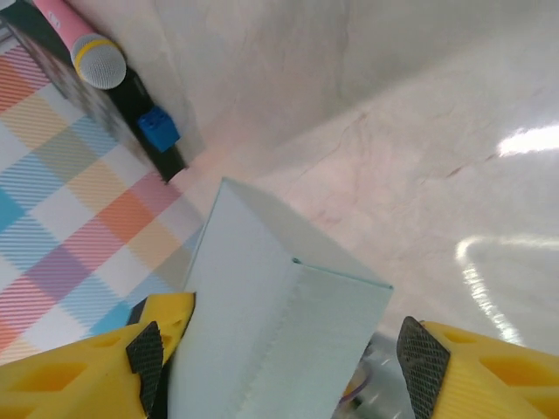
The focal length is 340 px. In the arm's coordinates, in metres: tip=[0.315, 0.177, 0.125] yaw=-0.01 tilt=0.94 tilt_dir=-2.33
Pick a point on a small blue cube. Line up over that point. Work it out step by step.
Small blue cube: at (156, 127)
Where the gripper would land: (486, 103)
Error right in the image ≈ -0.294 m
Error up in the image ≈ -0.224 m
Image right, in the arm's axes = (cos(yaw), sin(yaw)) = (cos(-0.01), sin(-0.01)) = (1.000, -0.010)
Image up, in the arm's axes = (-sin(yaw), cos(yaw)) = (0.010, 1.000)
Move = error right * image right + error up * image up = -0.294 * (1.000, -0.010) + (-0.224) * (0.010, 1.000) = (-0.296, -0.221) m
Target = tip + move = (0.315, 0.177) + (-0.296, -0.221) = (0.019, -0.044) m
Length of the move = sqrt((-0.296)^2 + (-0.221)^2) = 0.369 m
Already lined up (within 0.02 m)? 0.369 >= 0.02, so no
